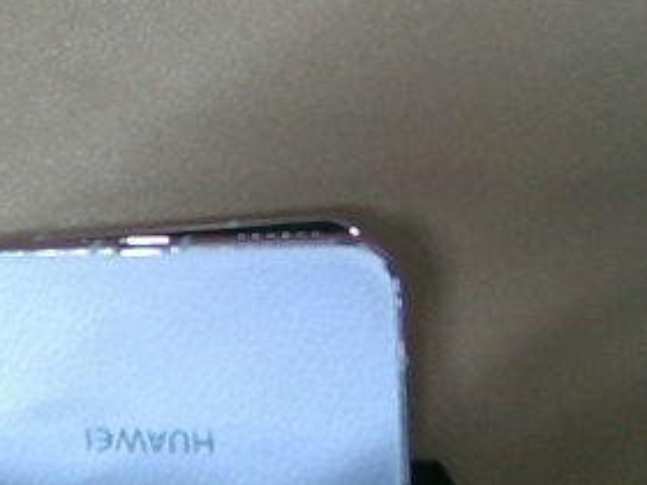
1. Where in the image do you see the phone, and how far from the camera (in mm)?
<165, 458>, 147 mm
